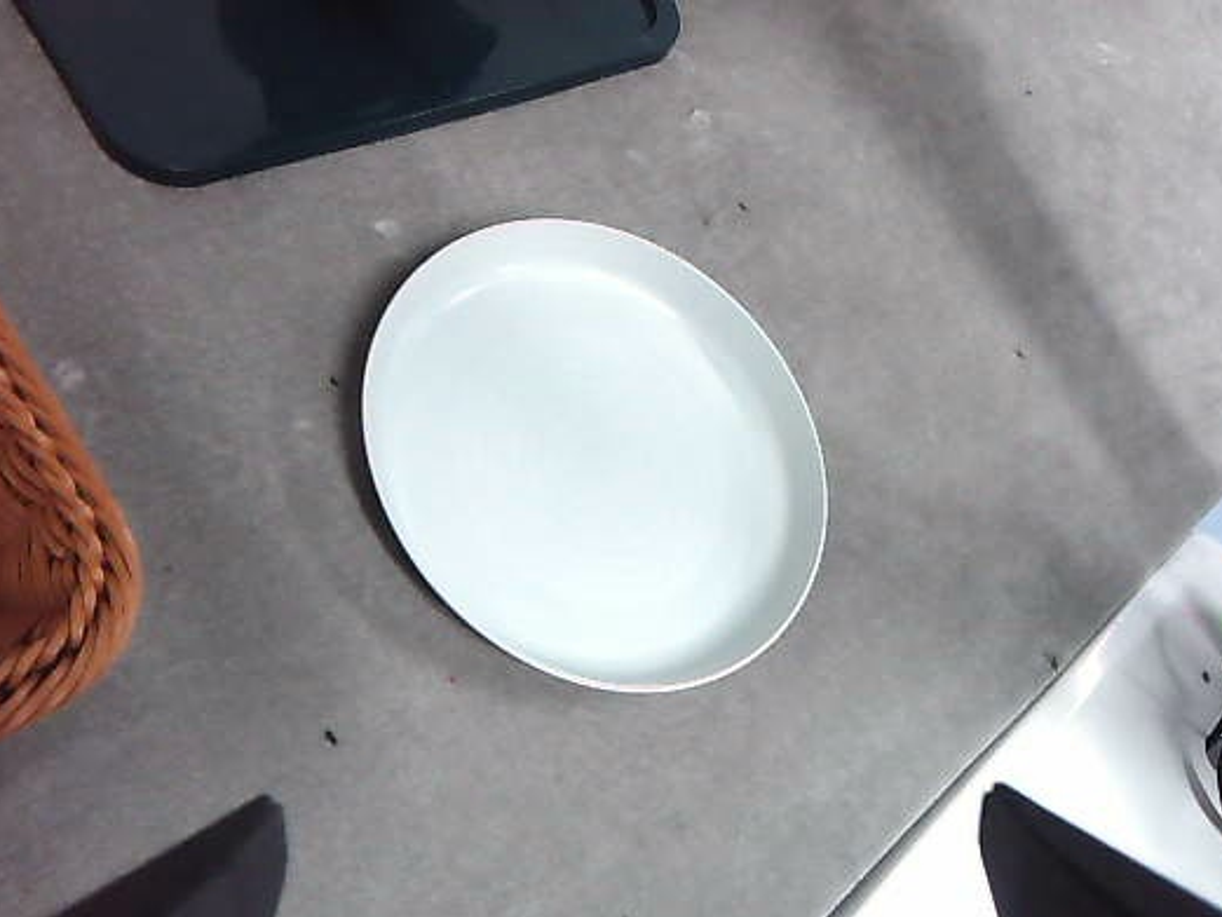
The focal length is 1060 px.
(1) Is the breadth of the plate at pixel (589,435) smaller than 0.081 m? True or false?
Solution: false
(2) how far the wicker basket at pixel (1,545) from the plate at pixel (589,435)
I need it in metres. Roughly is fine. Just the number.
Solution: 0.20
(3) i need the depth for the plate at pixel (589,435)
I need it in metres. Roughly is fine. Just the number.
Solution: 0.41
